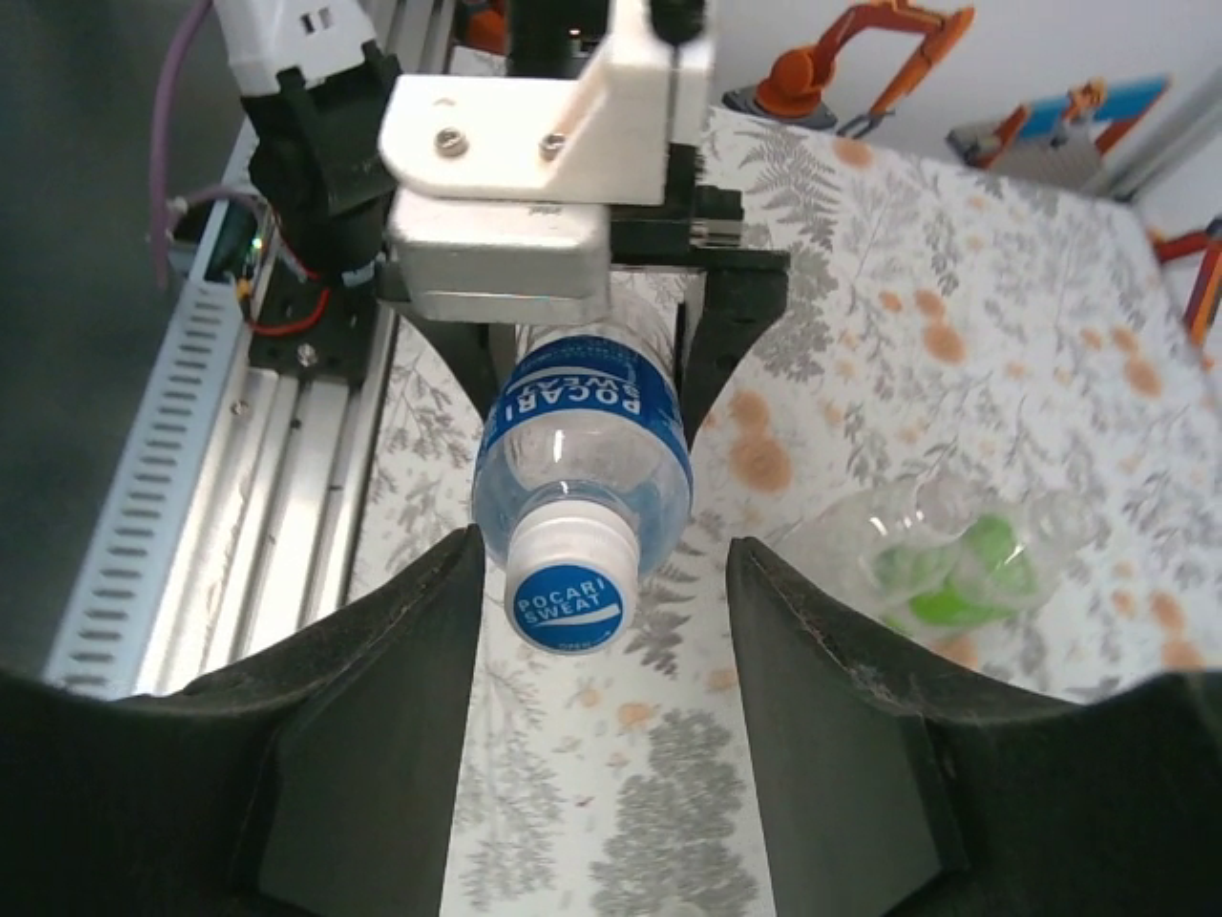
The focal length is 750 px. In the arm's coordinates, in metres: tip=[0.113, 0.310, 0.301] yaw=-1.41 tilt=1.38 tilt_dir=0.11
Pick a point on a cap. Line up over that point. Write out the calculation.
Cap: at (575, 553)
Where the gripper would land: (594, 570)
Error right in the picture ≈ -0.003 m
Error up in the picture ≈ 0.004 m
Picture right, in the arm's axes = (cos(yaw), sin(yaw)) = (cos(-1.41), sin(-1.41)) = (0.160, -0.987)
Picture up, in the arm's axes = (-sin(yaw), cos(yaw)) = (0.987, 0.160)
Move = error right × picture right + error up × picture up = -0.003 × (0.160, -0.987) + 0.004 × (0.987, 0.160) = (0.003, 0.004) m
Target = tip + move = (0.113, 0.310) + (0.003, 0.004) = (0.116, 0.314) m
Distance to move = √(0.003² + 0.004²) = 0.005 m
Lined up already (within 0.02 m)? 0.005 < 0.02, so yes
